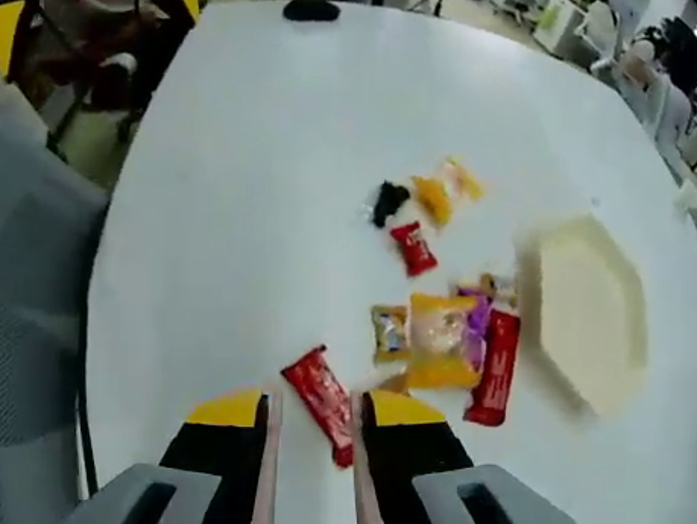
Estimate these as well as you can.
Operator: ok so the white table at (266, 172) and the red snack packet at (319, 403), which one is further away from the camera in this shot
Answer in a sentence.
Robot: Of the white table at (266, 172) and the red snack packet at (319, 403), the one sitting further away is the white table.
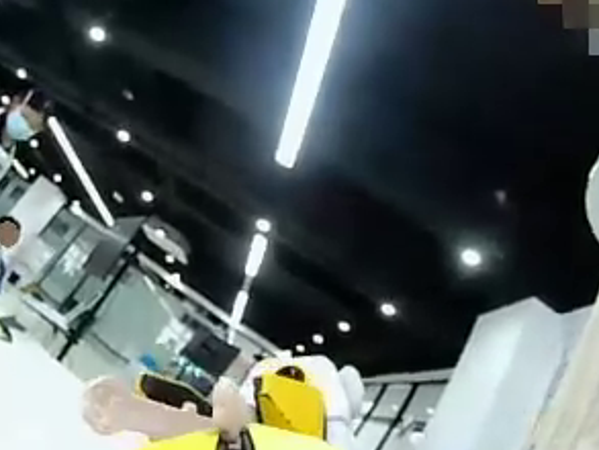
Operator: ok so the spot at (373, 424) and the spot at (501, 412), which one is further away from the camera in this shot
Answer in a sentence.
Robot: Of the spot at (373, 424) and the spot at (501, 412), the one sitting further away is the spot at (373, 424).
